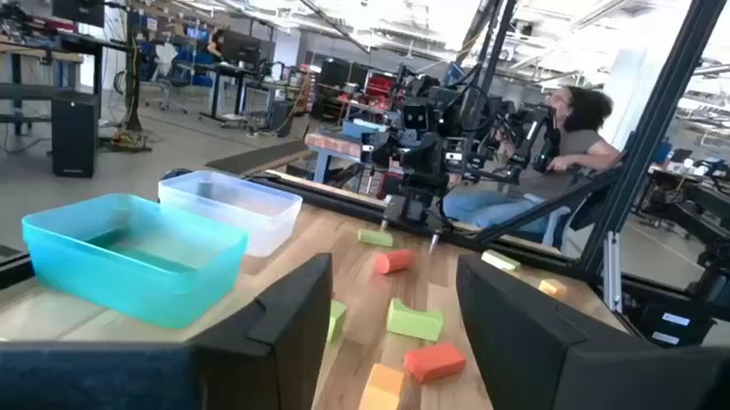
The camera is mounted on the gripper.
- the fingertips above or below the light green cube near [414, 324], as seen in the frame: Above.
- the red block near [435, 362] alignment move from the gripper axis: 0.057 metres to the right, 0.218 metres down.
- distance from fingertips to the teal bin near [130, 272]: 0.317 metres.
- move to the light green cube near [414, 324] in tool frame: 0.043 metres to the right, 0.214 metres down, 0.257 metres forward.
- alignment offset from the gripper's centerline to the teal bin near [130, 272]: 0.225 metres to the left, 0.112 metres down.
